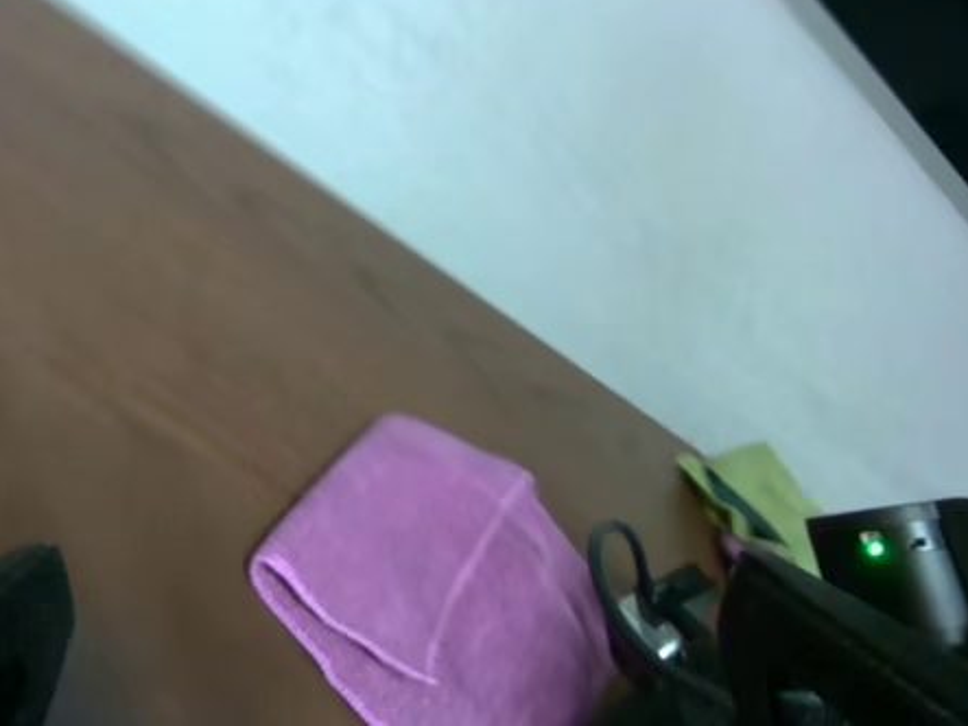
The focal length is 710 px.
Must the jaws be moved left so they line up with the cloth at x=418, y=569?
No
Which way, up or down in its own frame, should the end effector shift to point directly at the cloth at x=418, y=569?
Down
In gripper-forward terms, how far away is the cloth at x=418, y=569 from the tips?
8.1in
